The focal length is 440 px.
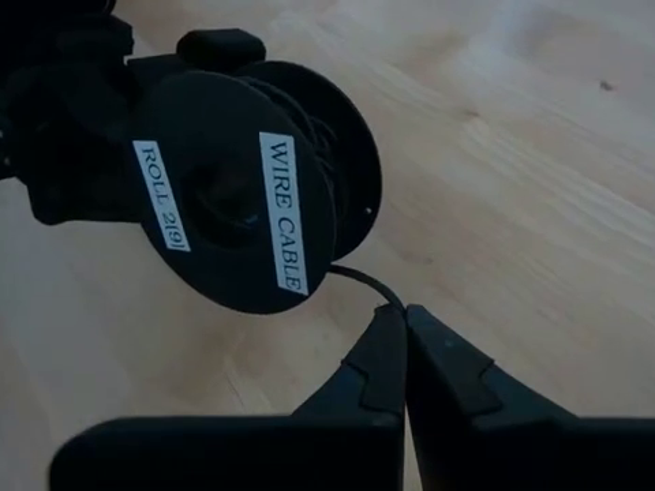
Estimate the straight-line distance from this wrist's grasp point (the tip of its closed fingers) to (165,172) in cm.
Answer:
7.8

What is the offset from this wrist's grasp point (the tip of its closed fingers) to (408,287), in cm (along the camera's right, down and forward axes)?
(1.8, 0.0, 9.2)

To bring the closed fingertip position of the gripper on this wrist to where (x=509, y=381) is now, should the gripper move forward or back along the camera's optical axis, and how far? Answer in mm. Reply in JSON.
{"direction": "back", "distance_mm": 42}

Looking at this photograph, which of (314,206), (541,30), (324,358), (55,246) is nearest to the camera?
(314,206)

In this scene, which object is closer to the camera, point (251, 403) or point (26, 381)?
point (251, 403)

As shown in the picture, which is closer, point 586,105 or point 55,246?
point 586,105

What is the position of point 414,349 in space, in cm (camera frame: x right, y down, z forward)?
(1.6, 1.9, 8.1)

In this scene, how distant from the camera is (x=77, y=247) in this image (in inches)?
10.52

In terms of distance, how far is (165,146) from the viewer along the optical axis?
12.4 cm

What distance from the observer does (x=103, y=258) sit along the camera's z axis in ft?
0.846

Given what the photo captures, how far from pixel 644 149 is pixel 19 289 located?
33.9 cm

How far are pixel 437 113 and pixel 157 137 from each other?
163 millimetres

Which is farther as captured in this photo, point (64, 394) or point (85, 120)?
point (64, 394)

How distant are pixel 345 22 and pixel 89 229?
0.208m

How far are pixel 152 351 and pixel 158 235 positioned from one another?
0.346ft

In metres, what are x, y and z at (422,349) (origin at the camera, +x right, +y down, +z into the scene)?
(0.017, 0.019, 0.079)

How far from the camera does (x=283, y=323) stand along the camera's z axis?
209 millimetres

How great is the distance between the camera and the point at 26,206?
29.6 centimetres

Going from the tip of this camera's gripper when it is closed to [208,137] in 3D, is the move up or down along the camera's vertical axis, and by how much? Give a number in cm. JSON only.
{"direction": "up", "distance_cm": 4.7}

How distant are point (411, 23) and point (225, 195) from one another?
0.710 feet

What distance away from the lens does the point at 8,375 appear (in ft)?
0.784

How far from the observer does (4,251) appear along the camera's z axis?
0.926 ft

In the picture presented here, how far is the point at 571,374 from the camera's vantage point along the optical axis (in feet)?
0.541

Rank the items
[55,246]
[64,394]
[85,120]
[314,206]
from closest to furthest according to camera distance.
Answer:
[314,206] < [85,120] < [64,394] < [55,246]

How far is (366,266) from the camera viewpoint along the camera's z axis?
0.690ft

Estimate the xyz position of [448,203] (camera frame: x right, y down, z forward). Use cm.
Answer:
(5.9, -2.0, 21.3)

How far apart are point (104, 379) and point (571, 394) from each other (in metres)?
0.210
